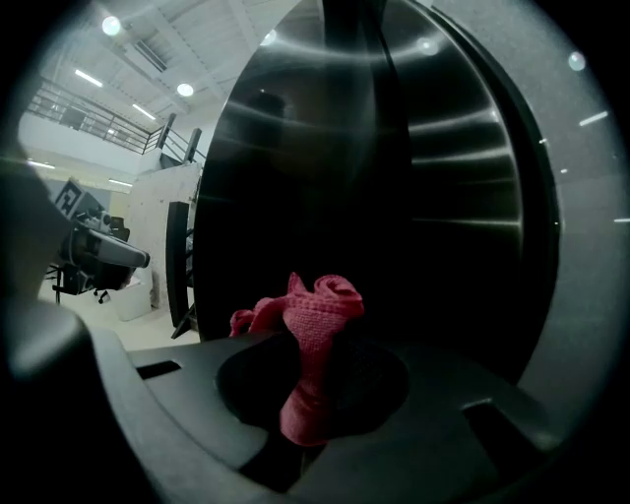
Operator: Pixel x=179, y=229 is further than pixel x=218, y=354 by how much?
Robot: 1058 millimeters
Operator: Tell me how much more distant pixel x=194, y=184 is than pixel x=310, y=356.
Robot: 1203 millimeters
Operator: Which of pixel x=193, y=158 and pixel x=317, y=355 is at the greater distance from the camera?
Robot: Pixel x=193, y=158
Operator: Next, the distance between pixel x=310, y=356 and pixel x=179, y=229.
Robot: 1661 millimeters
